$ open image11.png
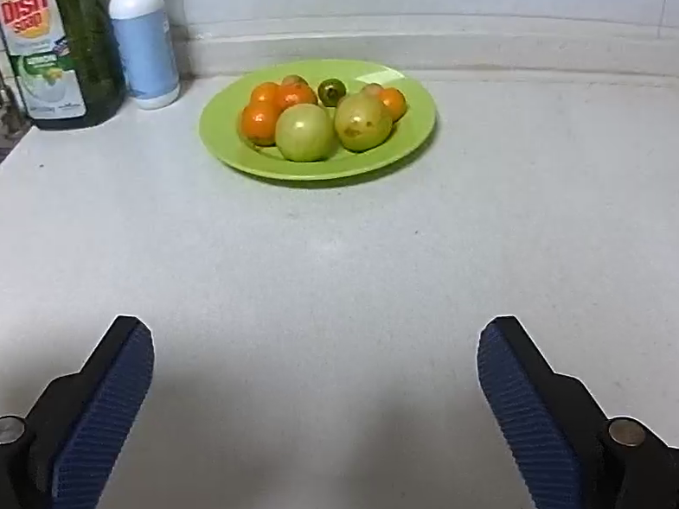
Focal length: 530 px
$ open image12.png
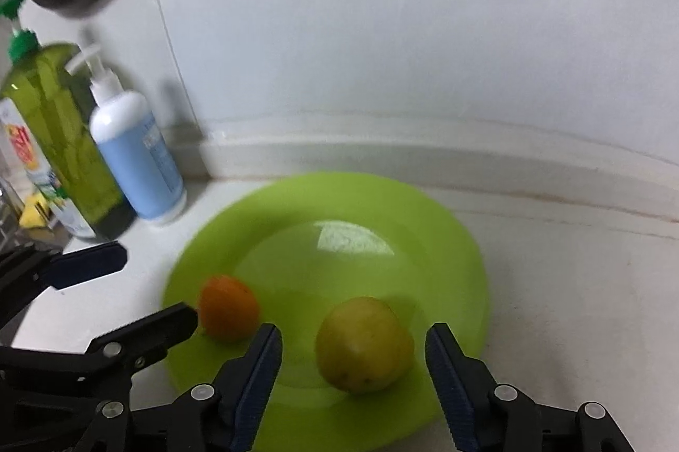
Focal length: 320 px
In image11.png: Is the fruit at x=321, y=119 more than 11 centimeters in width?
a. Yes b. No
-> b
